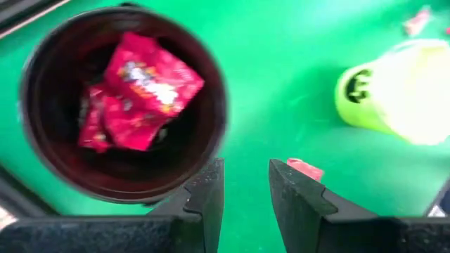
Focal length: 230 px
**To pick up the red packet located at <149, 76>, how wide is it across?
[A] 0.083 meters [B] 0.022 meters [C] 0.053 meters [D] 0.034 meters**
A

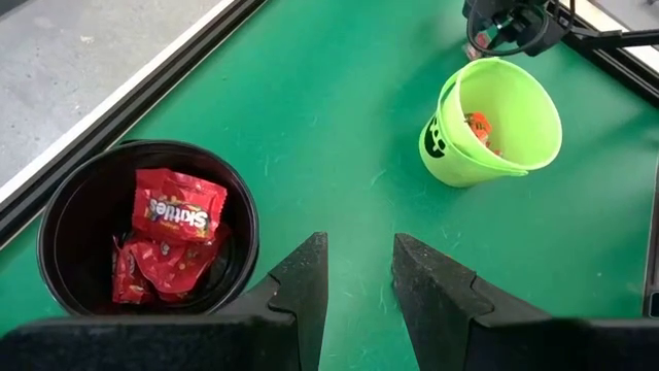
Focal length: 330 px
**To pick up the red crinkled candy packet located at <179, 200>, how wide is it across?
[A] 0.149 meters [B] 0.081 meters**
B

